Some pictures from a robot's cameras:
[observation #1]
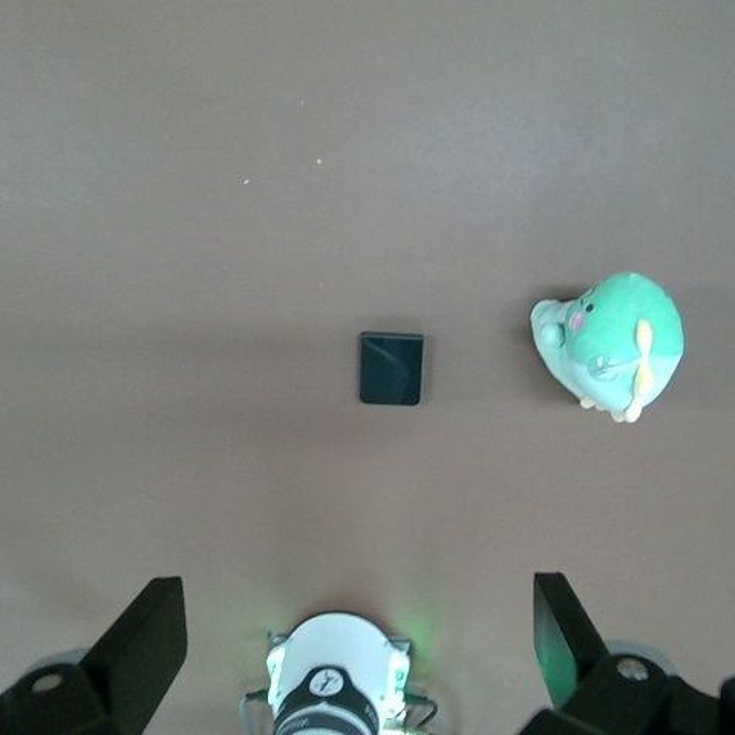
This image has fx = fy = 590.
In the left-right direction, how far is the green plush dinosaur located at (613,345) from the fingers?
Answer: 0.199 m to the right.
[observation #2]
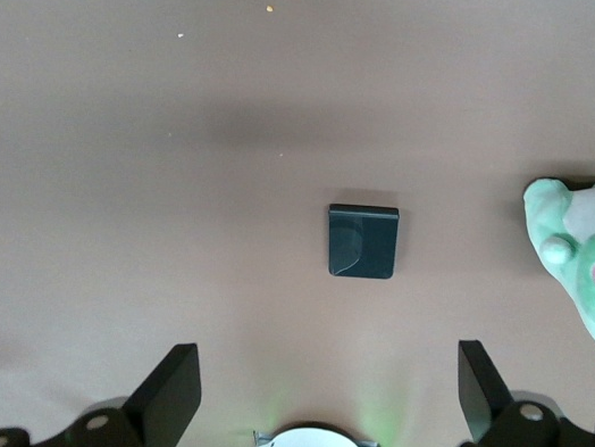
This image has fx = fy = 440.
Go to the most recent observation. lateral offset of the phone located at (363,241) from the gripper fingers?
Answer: 0.020 m to the right.
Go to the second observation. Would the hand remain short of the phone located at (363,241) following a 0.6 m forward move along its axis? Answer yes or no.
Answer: No.
